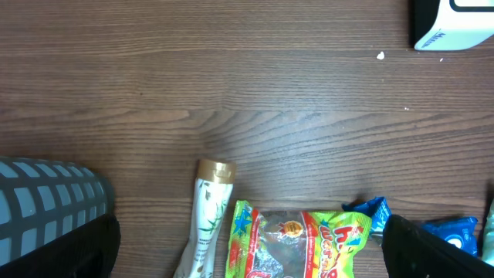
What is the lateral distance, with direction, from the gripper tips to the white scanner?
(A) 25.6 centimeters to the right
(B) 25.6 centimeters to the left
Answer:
A
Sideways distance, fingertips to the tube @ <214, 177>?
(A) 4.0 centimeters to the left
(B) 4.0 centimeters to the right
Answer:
A
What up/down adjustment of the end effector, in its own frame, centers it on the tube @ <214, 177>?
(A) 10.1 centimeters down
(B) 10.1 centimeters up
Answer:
A
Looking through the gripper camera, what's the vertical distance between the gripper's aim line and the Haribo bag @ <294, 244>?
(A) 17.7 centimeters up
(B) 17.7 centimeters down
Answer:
B
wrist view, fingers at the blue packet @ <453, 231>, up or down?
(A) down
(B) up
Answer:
A
